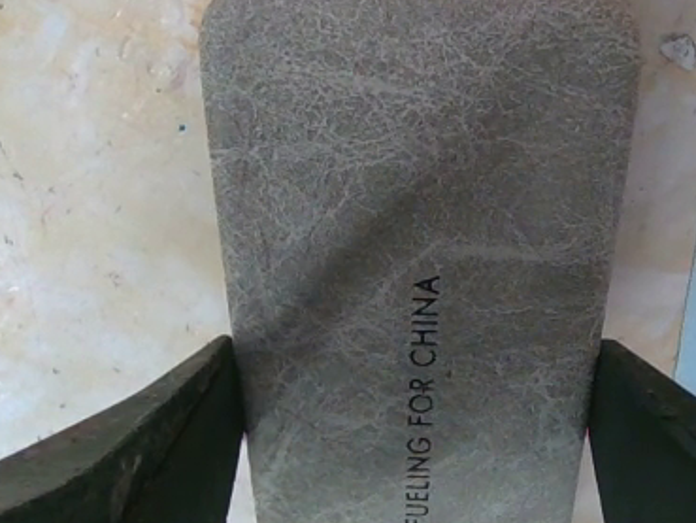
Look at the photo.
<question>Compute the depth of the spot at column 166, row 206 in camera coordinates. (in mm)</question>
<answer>159</answer>
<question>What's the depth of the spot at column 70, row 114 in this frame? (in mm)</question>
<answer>151</answer>
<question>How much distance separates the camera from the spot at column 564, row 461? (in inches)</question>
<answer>5.5</answer>
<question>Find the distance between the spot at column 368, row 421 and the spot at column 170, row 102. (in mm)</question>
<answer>72</answer>
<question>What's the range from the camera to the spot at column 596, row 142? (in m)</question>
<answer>0.108</answer>
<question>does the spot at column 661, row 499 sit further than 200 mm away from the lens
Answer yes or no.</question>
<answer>no</answer>
